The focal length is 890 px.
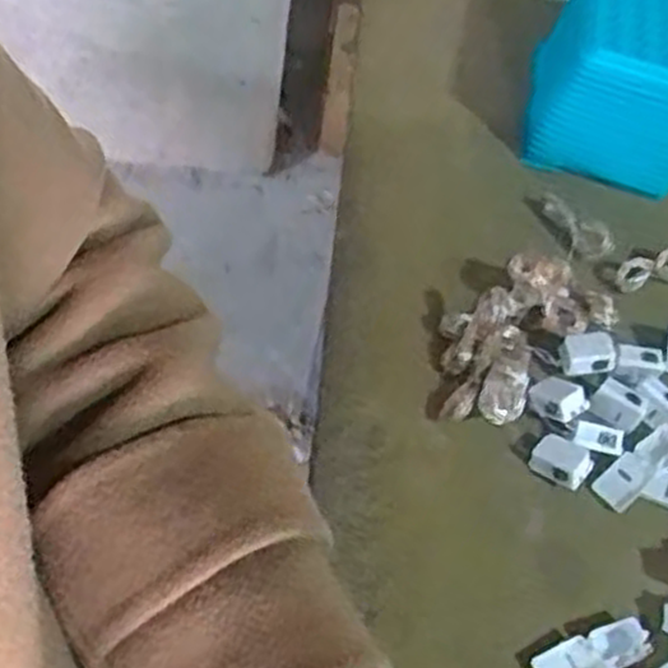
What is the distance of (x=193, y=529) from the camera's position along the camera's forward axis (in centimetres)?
26.3

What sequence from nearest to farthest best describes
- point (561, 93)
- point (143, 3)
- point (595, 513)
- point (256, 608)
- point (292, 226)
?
point (256, 608), point (595, 513), point (561, 93), point (143, 3), point (292, 226)

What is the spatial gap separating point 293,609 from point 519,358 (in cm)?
23.6

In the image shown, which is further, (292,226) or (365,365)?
(292,226)

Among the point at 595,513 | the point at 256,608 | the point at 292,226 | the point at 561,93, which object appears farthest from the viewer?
the point at 292,226

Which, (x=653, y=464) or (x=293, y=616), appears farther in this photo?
(x=653, y=464)

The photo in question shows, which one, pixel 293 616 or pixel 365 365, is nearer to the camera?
pixel 293 616

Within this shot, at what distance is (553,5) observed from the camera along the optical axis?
0.643m

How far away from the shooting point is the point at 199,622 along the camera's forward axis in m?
0.255

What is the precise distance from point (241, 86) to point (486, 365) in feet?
2.903

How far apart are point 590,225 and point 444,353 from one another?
125 mm

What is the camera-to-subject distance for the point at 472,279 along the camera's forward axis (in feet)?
1.642

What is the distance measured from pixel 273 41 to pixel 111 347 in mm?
974

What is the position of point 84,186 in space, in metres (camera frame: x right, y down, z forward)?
(-0.086, -0.050, 0.311)

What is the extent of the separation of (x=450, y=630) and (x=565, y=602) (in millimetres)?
56

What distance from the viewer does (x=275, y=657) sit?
24.3cm

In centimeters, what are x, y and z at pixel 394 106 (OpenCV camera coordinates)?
(3.8, -14.2, 56.5)

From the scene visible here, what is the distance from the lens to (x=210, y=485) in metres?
0.276

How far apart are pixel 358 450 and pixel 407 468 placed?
1.00 inches

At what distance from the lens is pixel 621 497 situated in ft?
1.431

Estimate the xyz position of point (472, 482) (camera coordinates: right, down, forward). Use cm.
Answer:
(6.8, 7.4, 43.5)

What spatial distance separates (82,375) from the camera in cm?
29.8

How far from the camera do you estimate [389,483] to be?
1.403 feet
